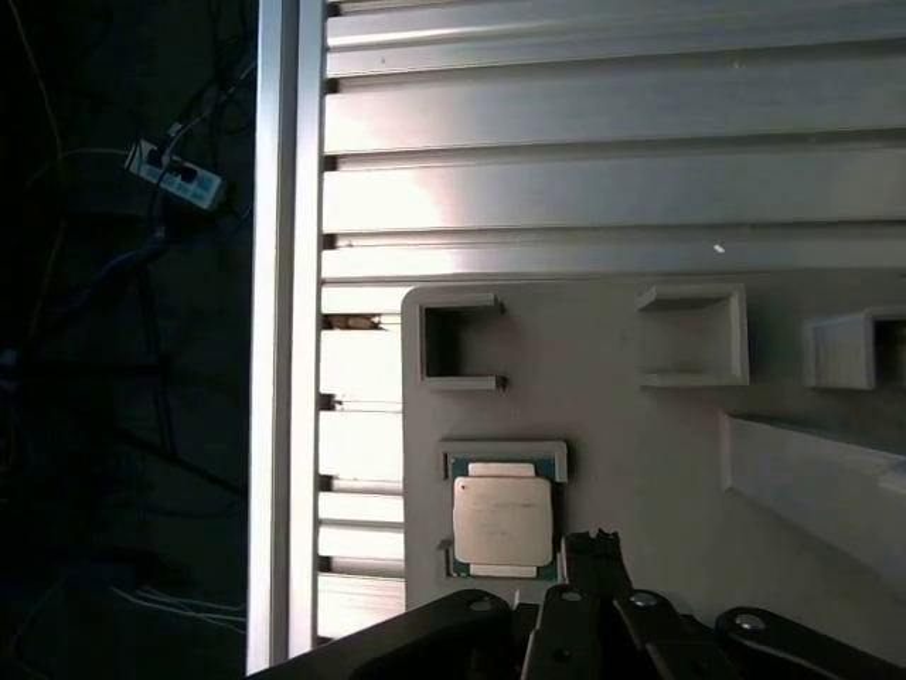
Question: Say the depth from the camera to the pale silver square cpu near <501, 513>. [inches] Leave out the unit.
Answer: 9

